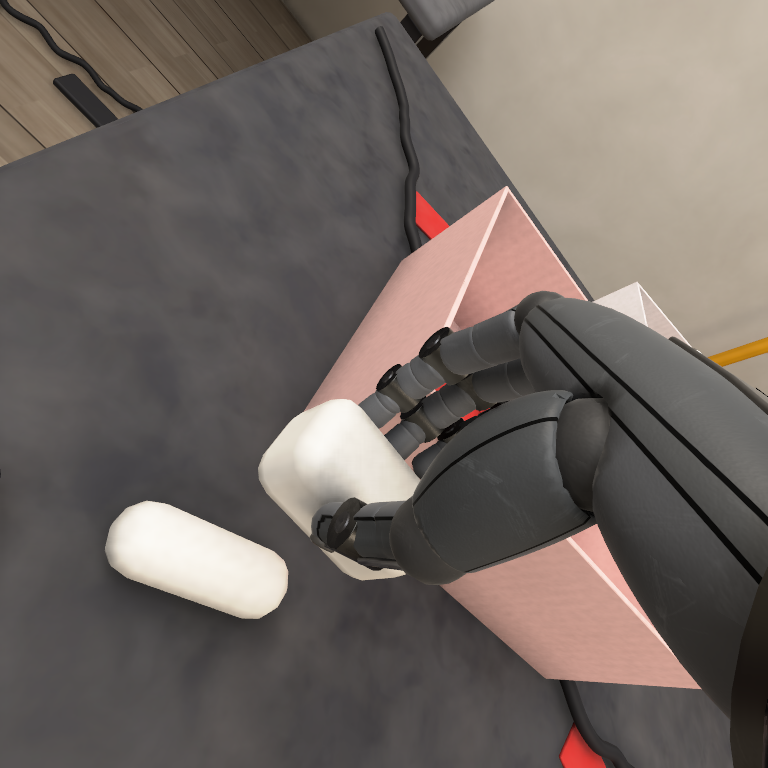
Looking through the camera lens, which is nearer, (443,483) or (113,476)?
(443,483)

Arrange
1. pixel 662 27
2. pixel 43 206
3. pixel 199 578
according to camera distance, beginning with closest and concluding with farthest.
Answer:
pixel 199 578 → pixel 43 206 → pixel 662 27

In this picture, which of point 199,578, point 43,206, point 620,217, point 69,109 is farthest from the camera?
point 620,217

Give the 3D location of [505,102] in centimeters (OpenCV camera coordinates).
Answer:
(44.5, -103.2, 179.2)

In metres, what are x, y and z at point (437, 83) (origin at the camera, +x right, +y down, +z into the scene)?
(0.074, -0.418, 0.679)

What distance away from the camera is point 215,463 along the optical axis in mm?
271

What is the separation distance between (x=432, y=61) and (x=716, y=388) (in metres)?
2.085

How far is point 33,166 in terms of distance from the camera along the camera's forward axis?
0.259 meters

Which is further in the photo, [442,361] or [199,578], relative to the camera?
[199,578]

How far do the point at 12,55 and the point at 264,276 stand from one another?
116.3cm

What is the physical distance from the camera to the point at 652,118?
167.4 cm

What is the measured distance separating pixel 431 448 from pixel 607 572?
0.341m

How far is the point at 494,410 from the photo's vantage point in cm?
8.8

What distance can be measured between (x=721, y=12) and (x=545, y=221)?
790 mm

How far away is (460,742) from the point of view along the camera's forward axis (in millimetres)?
321

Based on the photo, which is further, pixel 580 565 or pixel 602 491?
pixel 580 565

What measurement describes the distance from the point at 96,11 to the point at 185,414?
1.476m

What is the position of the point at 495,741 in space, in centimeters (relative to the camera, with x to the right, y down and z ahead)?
(7.8, 25.0, 34.2)

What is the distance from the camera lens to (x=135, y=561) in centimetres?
20.3

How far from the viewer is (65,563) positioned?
0.210 meters

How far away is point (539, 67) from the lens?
168.8 centimetres

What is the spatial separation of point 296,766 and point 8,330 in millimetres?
253

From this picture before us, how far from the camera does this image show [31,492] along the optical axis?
210mm
